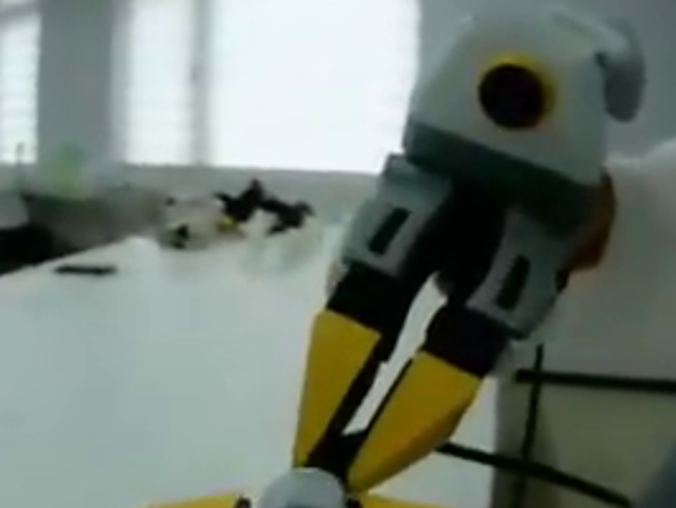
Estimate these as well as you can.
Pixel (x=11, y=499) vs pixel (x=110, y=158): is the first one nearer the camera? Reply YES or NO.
YES
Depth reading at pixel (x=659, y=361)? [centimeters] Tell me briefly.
Maybe 233.9 centimeters.
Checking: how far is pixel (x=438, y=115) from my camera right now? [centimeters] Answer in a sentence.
The camera is 18.3 centimeters from pixel (x=438, y=115).
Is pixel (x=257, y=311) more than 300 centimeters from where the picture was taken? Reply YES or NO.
NO
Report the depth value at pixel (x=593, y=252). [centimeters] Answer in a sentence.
That's 24.5 centimeters.
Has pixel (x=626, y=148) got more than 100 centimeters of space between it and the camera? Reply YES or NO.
YES
